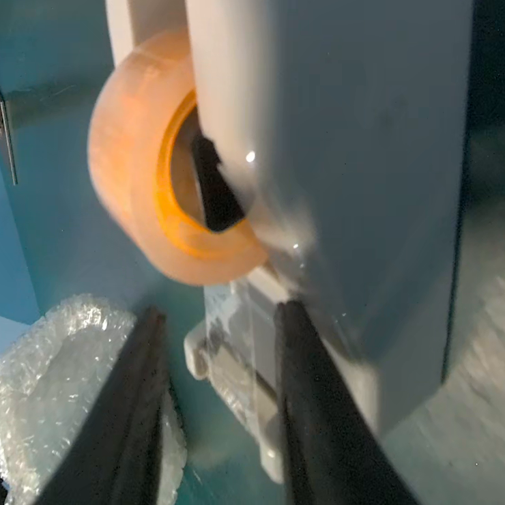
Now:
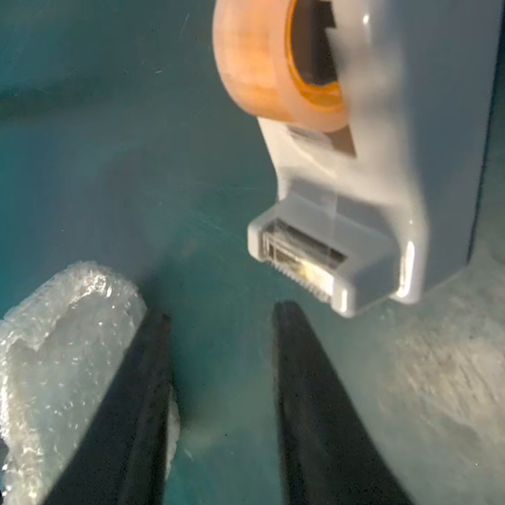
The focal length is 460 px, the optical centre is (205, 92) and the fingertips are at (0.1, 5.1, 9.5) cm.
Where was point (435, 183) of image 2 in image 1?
[378, 325]
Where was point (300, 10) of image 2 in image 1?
[185, 133]
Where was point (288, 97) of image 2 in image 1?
[157, 244]
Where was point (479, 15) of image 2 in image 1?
[428, 118]
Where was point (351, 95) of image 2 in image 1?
[253, 233]
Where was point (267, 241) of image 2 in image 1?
[202, 357]
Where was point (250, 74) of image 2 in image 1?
[123, 203]
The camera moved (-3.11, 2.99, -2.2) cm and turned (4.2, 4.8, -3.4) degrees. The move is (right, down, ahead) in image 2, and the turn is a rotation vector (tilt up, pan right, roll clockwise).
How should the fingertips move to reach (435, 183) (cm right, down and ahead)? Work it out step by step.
Match in image 1: (378, 325)
Lens distortion: small
Corrected for the turn = (378, 325) rotated by (-4.2, -4.8, 3.4) degrees = (326, 371)
Parallax in y = 371 - 183 = 188 px
Pixels from centre = 371 - 92 = 279 px
Depth = (focal length × move down - pixels from centre × move ahead) / parallax = (460 × 2.99 - 279 × (-2.2)) / 188 = (1375.4 - (-613.8)) / 188 = 1989.2 / 188 = 10.6 cm
Right of the camera = (x - centre x) × depth / focal length = (435 - 205) × 10.6 / 460 = 5.3 cm
Down from the camera = (y - centre y) × depth / focal length = (183 - 92) × 10.6 / 460 = 2.1 cm
Offset = (right, down, depth) - fingertips = (5.3, 2.1, 10.6) - (0.1, 5.1, 9.5) = (5.2, -3.0, 1.1) cm
Between the fingers? no
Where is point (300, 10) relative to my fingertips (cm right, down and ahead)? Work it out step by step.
Match in image 1: (185, 133)
Lens distortion: small
Corrected for the turn = (185, 133) rotated by (-4.2, -4.8, 3.4) degrees = (142, 165)
Parallax in x = 142 - 300 = -158 px
Pixels from centre = 142 - 205 = -63 px
Depth = (focal length × move right - pixels from centre × move ahead) / parallax = (460 × (-3.11) - (-63) × (-2.2)) / (-158) = (-1430.6 - 138.6) / (-158) = -1569.2 / (-158) = 9.9 cm
Right of the camera ≈ 2.1 cm
Down from the camera ≈ -1.6 cm
Offset = (right, down, depth) - fingertips = (2.1, -1.6, 9.9) - (0.1, 5.1, 9.5) = (2.0, -6.7, 0.4) cm
Between the fingers? no
